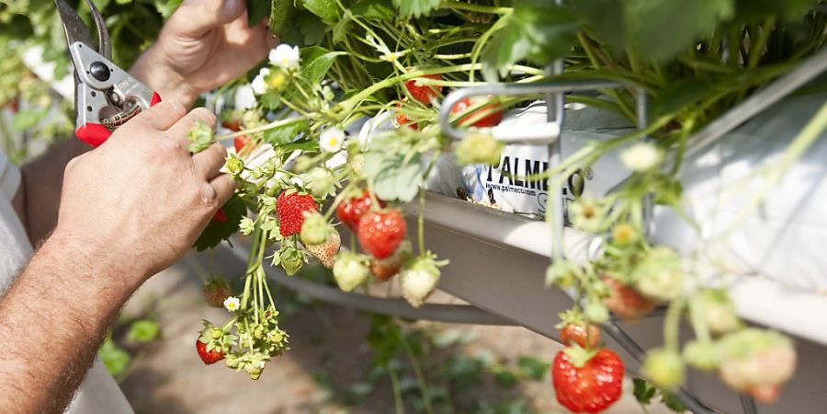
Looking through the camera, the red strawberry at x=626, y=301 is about 56.6 cm away.
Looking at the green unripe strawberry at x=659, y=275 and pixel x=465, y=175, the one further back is pixel x=465, y=175.
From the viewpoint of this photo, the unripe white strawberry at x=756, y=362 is 50.5 cm away.
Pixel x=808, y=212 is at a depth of 57.4 cm.
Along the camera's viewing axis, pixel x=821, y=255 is 56.8 cm out.
